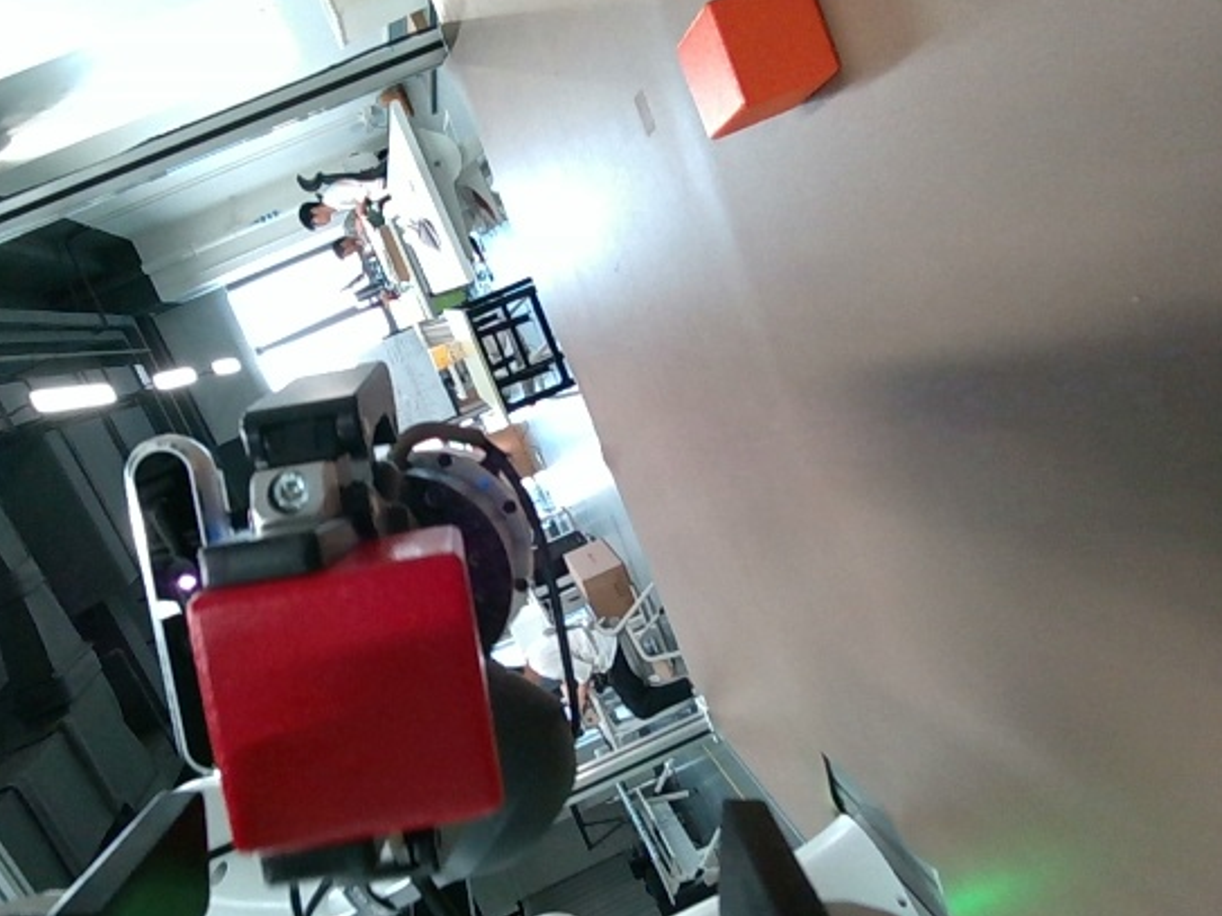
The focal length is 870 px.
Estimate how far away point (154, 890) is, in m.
0.127
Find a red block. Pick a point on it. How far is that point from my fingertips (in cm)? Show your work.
Where the fingertips would meet: pixel (472, 818), depth ≈ 16.4 cm
Red block: pixel (757, 52), depth ≈ 38.7 cm
Ahead = object depth − fingertip depth = 38.7 − 16.4 = 22.3 cm
Right of the fingertips ≈ 11.2 cm
Down from the fingertips ≈ -26.0 cm
Total distance = √(ahead² + right² + down²) = √(22.3² + 11.2² + (-26.0)²) = 36.0 cm
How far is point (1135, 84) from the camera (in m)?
0.254
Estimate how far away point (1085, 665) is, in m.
0.397
